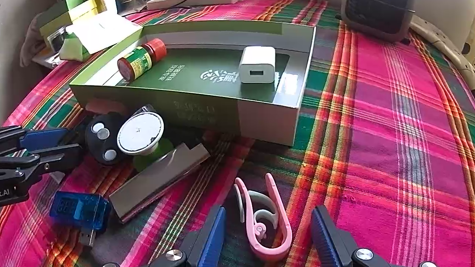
1. Does the white charger at pixel (258, 60) measure less than 2 centimetres from side to side? (yes/no)
No.
2. So how far away from us is the white charger at pixel (258, 60) in this picture in centimeters? Reply in plain English.
It's about 19.4 centimetres away.
